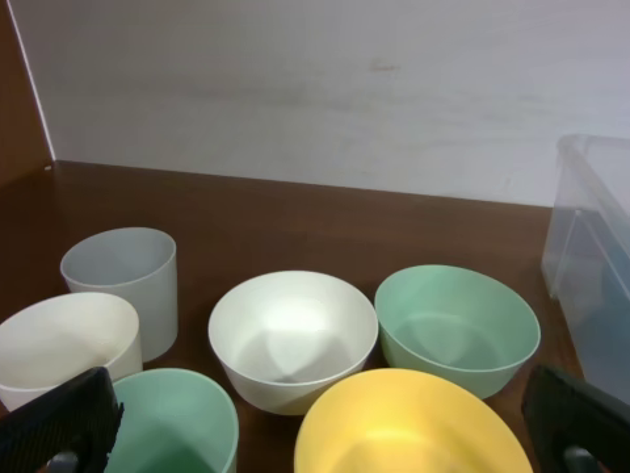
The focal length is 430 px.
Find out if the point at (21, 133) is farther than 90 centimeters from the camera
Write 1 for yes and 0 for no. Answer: 0
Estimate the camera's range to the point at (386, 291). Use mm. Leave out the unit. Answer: 346
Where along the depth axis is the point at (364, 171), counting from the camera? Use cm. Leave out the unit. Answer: 61.7
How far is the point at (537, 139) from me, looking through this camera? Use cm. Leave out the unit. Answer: 55.1
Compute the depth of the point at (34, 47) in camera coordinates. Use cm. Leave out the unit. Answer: 62.2
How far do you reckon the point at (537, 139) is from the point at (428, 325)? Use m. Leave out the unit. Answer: 0.337
